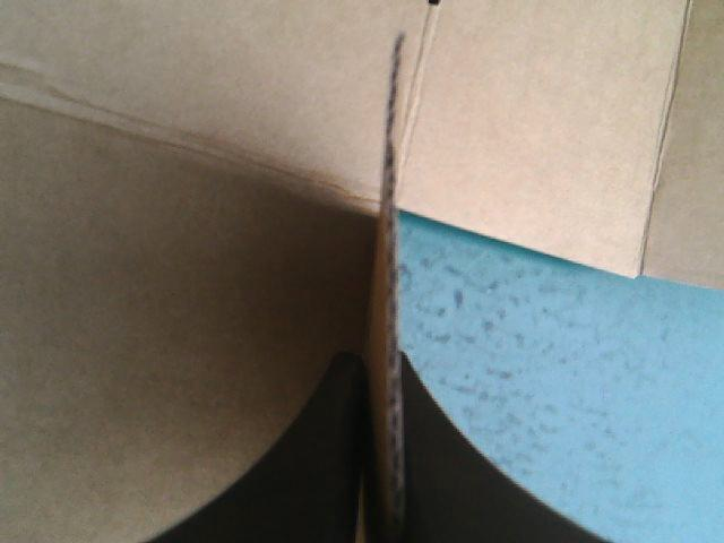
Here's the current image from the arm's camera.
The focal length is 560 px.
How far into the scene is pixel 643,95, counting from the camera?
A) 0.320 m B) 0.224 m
B) 0.224 m
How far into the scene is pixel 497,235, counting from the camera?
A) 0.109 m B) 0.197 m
B) 0.197 m
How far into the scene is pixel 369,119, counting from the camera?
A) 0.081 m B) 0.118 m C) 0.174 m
C) 0.174 m
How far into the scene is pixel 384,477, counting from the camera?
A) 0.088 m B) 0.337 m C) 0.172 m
A) 0.088 m
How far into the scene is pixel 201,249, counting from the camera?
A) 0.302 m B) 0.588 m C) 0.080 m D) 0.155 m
D) 0.155 m
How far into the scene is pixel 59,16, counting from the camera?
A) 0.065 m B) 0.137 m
B) 0.137 m
